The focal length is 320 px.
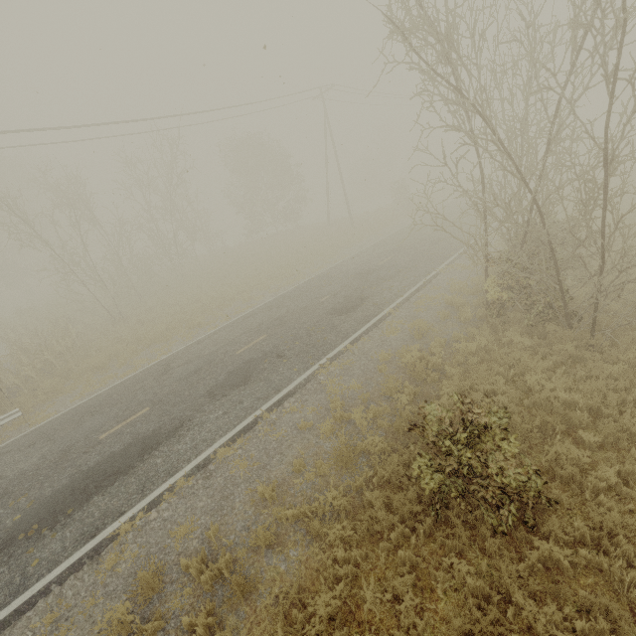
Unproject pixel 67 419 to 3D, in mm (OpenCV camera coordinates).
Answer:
(-8945, 3631, 11336)

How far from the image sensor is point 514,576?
4.61 m

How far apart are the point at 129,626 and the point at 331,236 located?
95.5ft

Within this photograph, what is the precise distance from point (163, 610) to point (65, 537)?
3289mm

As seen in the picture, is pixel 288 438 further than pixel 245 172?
No

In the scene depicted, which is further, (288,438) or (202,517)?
(288,438)

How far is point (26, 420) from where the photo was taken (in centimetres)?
1220

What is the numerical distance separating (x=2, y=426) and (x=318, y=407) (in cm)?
1287

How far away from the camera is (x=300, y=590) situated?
17.7 feet

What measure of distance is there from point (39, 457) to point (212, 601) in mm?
7897

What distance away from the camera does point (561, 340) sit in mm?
8922

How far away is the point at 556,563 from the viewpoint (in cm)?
489

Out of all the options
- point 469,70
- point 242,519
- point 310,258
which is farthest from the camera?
point 310,258

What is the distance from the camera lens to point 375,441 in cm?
757

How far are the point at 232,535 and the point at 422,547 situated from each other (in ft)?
12.0

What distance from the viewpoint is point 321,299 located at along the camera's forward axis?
15.8m

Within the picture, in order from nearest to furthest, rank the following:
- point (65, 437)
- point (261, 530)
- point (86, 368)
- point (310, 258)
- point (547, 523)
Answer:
1. point (547, 523)
2. point (261, 530)
3. point (65, 437)
4. point (86, 368)
5. point (310, 258)

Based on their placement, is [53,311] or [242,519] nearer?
[242,519]

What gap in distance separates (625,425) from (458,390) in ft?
10.4

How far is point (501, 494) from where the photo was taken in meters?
5.06

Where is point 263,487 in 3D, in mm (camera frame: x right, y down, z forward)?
(-1223, 3825, 7180)

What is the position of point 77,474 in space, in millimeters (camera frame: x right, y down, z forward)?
(-6501, 4222, 8578)

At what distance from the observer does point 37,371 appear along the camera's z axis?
14.8 meters
